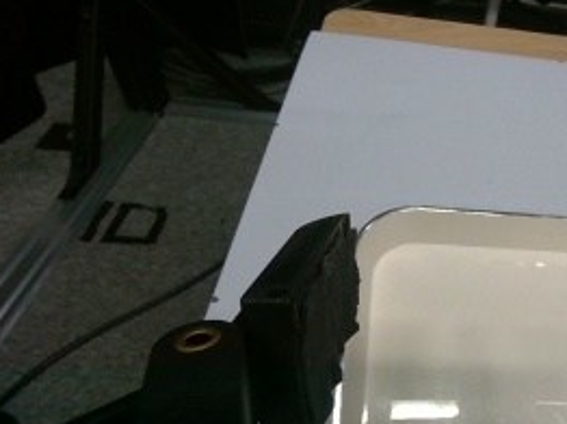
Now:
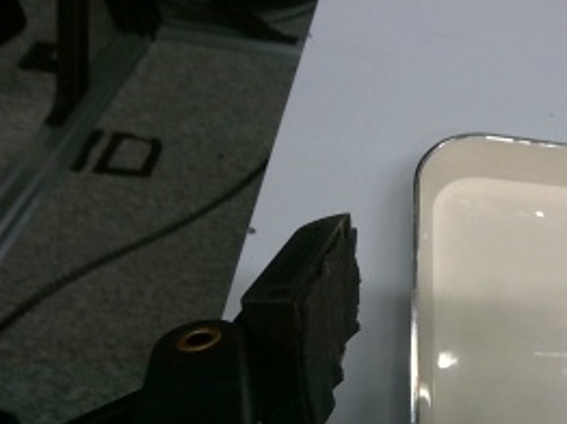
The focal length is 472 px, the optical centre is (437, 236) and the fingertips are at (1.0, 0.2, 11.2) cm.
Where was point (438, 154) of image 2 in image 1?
[379, 224]
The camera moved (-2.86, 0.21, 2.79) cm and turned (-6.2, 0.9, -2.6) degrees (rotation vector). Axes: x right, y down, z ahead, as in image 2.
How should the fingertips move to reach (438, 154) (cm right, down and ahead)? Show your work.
Same point in image 1: (379, 224)
Lens distortion: small
Without the rotation = (379, 224) rotated by (6.2, -0.9, 2.6) degrees = (373, 170)
Disparity in x = 373 − 438 = -65 px
Pixels from centre = 373 − 437 = -64 px
Depth = (focal length × move right − pixels from centre × move ahead) / disparity = (472 × (-2.86) − (-64) × 2.79) / (-65) = (-1349.92 − (-178.56)) / (-65) = -1171.36 / (-65) = 18.0 cm
Right of the camera = (x − centre x) × depth / focal length = (438 − 437) × 18.0 / 472 = 0.0 cm
Down from the camera = (y − centre y) × depth / focal length = (154 − 236) × 18.0 / 472 = -3.1 cm
From the fingertips = (right, down, depth) − fingertips = (0.0, -3.1, 18.0) − (1.0, 0.2, 11.2) = (-1.0, -3.3, 6.8) cm
Between the fingers? no
